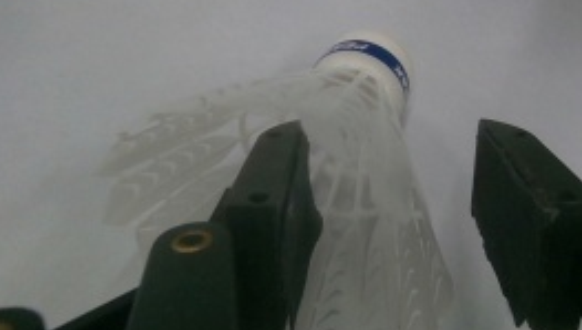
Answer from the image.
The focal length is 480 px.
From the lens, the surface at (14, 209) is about 0.112 m away.
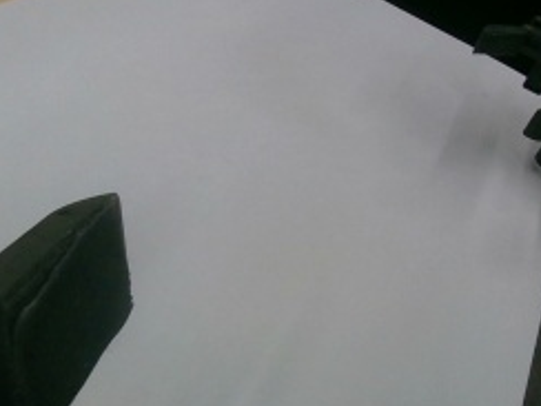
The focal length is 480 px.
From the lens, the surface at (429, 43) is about 0.539 m away.
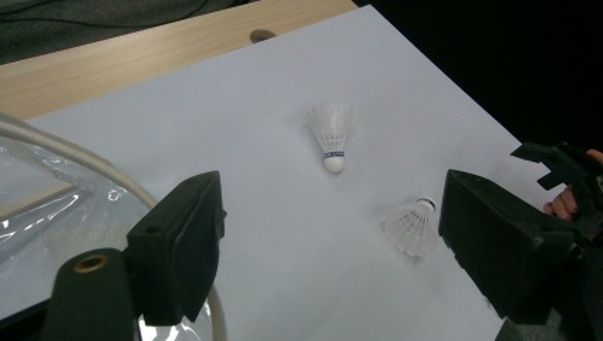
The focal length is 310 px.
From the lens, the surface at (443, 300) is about 0.359 m away.
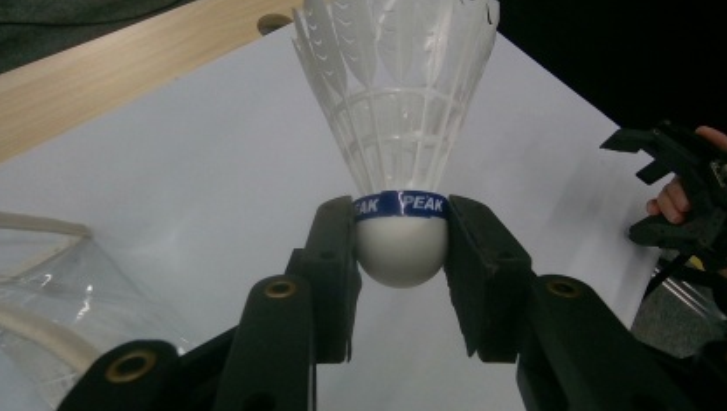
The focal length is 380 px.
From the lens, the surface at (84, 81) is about 0.365 m away.
